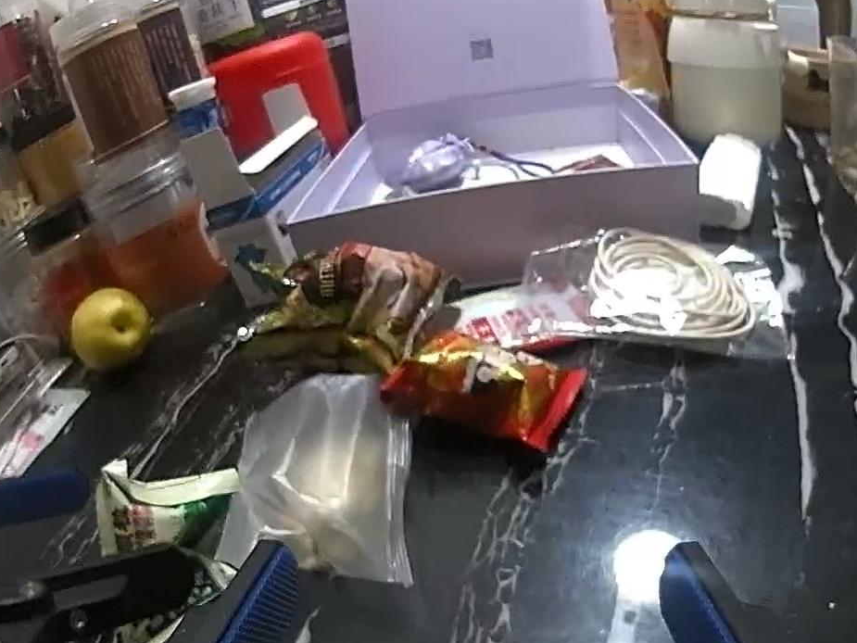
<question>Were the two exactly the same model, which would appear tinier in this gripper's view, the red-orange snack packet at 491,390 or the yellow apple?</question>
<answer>the yellow apple</answer>
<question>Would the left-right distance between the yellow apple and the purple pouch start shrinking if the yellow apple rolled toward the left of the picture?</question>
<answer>no</answer>
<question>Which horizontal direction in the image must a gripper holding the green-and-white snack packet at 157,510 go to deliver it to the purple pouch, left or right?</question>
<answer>right</answer>
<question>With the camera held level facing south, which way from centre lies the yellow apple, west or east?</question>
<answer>east</answer>
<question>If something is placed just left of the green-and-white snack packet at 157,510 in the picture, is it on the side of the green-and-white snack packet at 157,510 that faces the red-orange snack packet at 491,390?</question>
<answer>no</answer>
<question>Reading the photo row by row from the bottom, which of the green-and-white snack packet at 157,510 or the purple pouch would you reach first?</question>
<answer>the green-and-white snack packet</answer>
